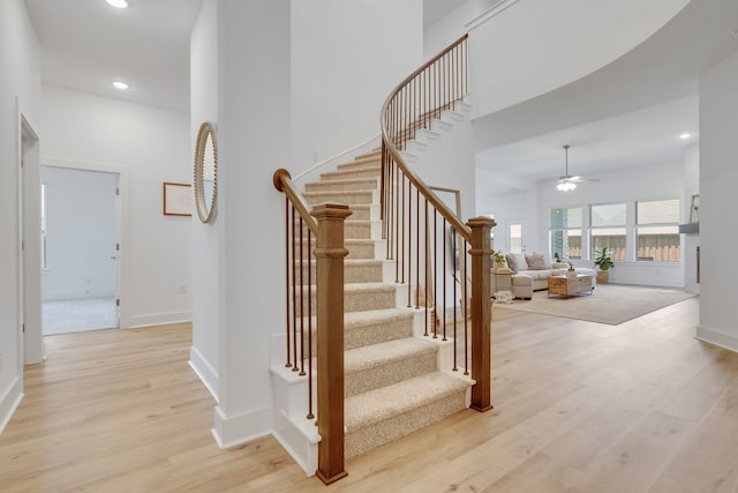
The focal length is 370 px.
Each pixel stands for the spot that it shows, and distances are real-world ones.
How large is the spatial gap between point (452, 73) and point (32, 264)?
17.7 feet

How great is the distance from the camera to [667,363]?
3.11 meters

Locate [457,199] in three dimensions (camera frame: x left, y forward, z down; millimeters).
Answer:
(-1210, 5027, -649)

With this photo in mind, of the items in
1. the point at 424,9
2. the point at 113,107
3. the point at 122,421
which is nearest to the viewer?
the point at 122,421

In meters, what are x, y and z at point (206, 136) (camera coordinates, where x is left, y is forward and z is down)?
(1.16, 2.62, -0.78)

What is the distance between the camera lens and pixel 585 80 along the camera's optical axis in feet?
13.0

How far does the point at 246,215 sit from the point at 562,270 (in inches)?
320

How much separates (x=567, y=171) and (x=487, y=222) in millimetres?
9104

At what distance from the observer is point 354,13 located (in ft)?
17.6

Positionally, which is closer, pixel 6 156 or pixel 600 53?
pixel 6 156

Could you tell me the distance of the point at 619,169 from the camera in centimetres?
974

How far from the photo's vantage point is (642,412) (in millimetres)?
2209

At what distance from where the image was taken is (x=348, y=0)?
5.32 meters

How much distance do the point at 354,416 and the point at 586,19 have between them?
459cm

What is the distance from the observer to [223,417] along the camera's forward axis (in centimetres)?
189

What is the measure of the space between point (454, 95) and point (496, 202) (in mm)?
8012

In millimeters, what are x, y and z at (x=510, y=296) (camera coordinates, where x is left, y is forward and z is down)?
(-2579, 6691, 905)

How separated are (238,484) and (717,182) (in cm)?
482

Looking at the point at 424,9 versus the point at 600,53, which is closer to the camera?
the point at 600,53

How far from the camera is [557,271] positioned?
8.18 m

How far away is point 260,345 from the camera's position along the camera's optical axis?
1966 mm

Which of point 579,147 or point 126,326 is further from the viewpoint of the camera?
point 579,147

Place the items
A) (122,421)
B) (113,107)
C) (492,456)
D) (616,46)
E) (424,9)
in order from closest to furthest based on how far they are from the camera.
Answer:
(492,456), (122,421), (616,46), (113,107), (424,9)
